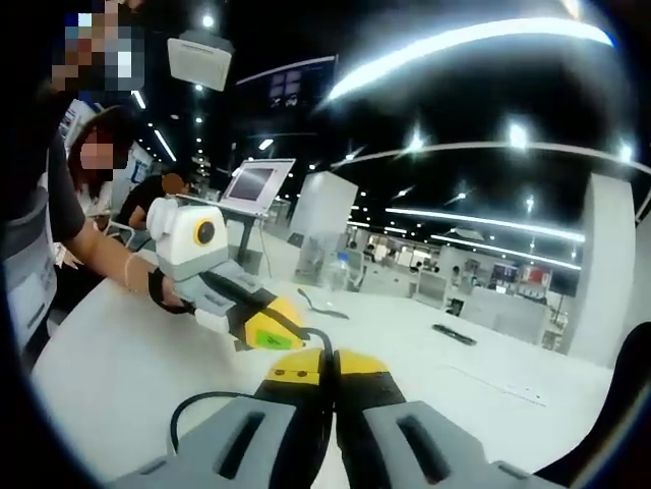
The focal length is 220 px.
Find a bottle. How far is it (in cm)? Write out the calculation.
Pixel: (336, 274)
Edge pixels: (321, 278), (348, 278)
Size in the image = 348 − 321 = 27 px
Actual size ≈ 7.5 cm
Distance = focal length × actual size / size in the image = 220 × 7.5 / 27 = 61.1 cm
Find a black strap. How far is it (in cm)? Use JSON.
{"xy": [157, 275], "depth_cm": 17.6}
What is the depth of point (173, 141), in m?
4.01
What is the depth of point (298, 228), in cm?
504.9
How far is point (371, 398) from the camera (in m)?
0.06
